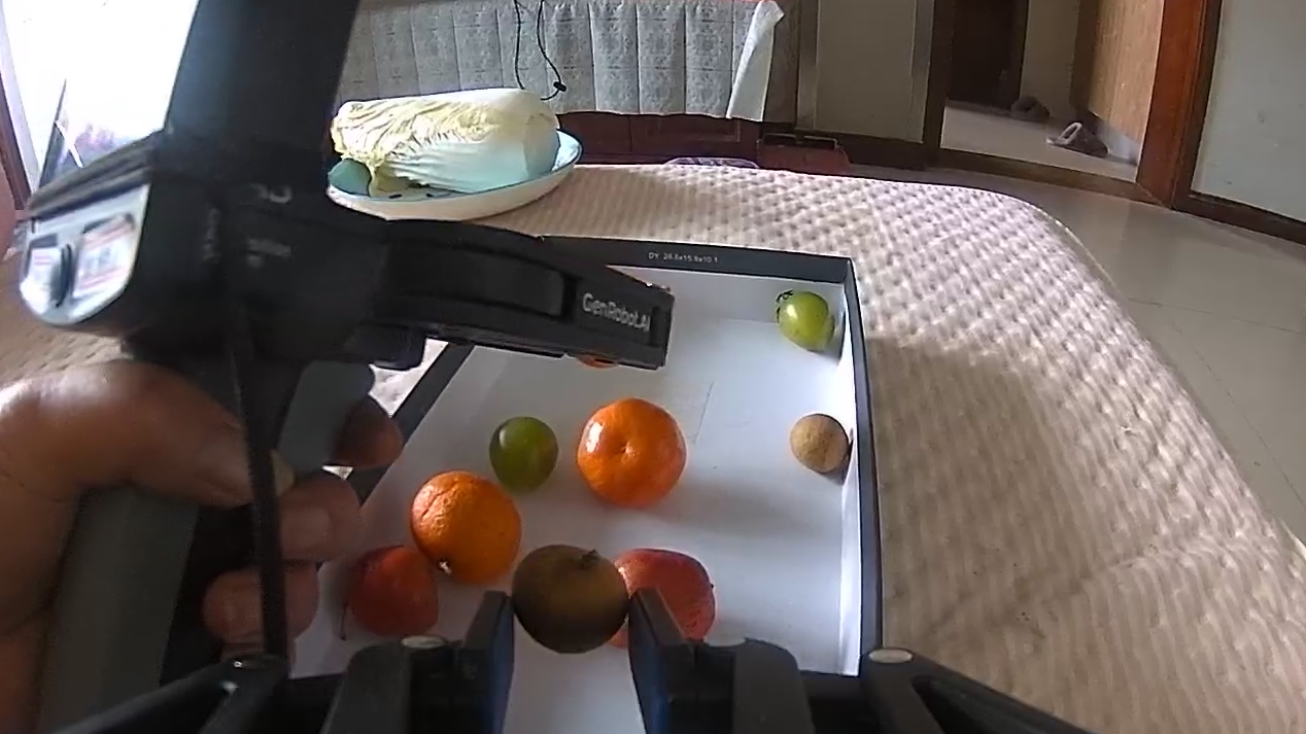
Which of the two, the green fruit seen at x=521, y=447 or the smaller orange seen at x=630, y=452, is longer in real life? the smaller orange
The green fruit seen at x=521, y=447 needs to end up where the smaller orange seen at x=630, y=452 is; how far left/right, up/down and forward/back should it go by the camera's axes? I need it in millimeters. 40 mm right / 1 mm down / 20 mm back
